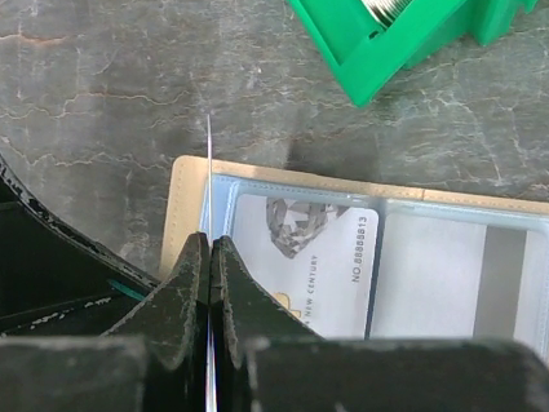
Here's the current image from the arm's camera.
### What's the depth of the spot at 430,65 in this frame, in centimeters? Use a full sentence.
The picture puts the spot at 430,65 at a depth of 20.9 cm.

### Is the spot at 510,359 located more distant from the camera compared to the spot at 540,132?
no

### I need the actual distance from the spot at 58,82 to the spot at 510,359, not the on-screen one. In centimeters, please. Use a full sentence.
The spot at 58,82 and the spot at 510,359 sit about 26.8 cm from each other.

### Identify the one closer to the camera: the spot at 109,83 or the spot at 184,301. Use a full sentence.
In the depth comparison of the spot at 109,83 and the spot at 184,301, the closer one is the spot at 184,301.

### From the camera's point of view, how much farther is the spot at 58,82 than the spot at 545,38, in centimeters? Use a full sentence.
Relative to the spot at 545,38, the spot at 58,82 is further back by 5.8 cm.

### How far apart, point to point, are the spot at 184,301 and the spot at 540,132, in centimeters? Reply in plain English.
Straight-line distance, the spot at 184,301 to the spot at 540,132: 16.1 cm.

